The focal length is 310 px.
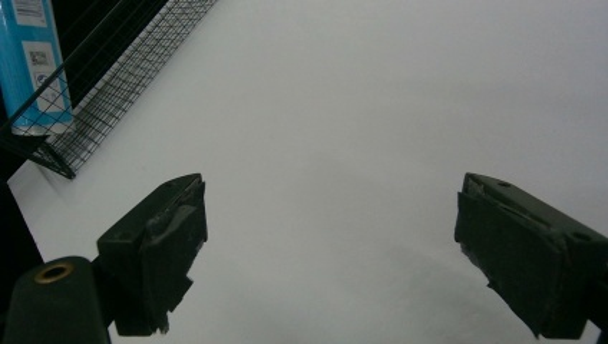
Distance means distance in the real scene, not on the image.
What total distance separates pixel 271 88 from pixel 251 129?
0.143ft

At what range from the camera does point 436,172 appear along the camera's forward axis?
168mm

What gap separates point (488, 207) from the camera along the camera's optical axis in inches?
3.11

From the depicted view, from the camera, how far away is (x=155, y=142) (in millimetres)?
313

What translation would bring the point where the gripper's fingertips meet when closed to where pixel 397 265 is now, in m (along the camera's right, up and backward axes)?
(0.038, -0.040, -0.042)

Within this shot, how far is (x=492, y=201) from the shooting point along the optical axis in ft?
0.256

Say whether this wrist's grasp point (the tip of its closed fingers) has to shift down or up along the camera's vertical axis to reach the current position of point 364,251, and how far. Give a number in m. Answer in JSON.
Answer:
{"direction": "down", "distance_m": 0.036}

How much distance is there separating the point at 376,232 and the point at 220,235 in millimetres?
109

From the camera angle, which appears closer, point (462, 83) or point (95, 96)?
point (462, 83)

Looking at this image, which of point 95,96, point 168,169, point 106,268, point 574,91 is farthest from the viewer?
point 95,96

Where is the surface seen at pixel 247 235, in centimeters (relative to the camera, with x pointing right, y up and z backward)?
(-3.7, -4.2, -20.5)

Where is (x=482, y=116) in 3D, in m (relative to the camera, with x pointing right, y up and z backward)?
(0.099, 0.030, -0.171)

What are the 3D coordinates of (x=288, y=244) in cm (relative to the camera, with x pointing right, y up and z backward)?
(-0.9, -4.4, -18.8)

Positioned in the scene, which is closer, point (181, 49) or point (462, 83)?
point (462, 83)

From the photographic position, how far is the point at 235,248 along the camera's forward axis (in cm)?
20.4

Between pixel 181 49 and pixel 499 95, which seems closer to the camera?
pixel 499 95

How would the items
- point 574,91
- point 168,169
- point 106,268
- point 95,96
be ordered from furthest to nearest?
point 95,96 → point 168,169 → point 574,91 → point 106,268

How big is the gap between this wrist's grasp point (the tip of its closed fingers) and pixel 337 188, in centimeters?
7.9

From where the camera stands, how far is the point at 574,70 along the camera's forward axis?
16.1 cm

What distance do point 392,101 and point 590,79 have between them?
0.322 ft

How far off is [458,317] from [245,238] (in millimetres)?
127

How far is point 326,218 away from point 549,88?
13.8 centimetres

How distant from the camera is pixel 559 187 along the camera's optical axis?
0.139 m

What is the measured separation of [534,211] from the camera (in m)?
0.070

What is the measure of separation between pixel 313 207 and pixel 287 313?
6.2 cm

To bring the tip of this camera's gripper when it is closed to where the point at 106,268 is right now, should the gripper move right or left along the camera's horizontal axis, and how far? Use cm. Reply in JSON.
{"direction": "left", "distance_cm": 4.8}

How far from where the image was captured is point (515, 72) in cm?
17.5
